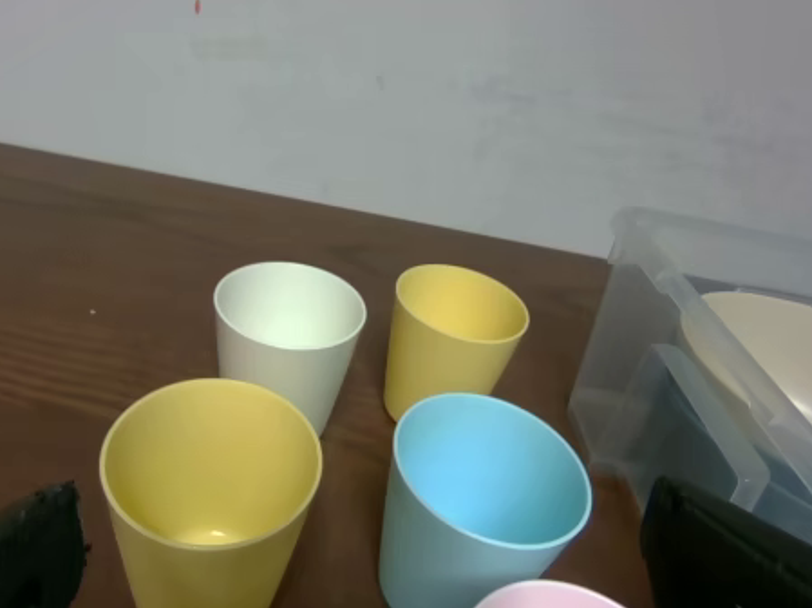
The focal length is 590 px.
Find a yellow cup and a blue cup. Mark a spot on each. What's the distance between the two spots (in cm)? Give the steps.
Yellow cup: pixel (462, 315), depth ≈ 35.8 cm
Blue cup: pixel (489, 491), depth ≈ 27.1 cm
Offset in the image plane ≈ 7.9 cm
Depth offset = 35.8 - 27.1 = 8.7 cm
Total distance = √(offset in the image plane² + depth offset²) = √(7.9² + 8.7²) = 11.8 cm
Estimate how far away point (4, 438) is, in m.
0.299
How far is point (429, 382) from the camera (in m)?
0.319
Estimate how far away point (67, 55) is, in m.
0.547
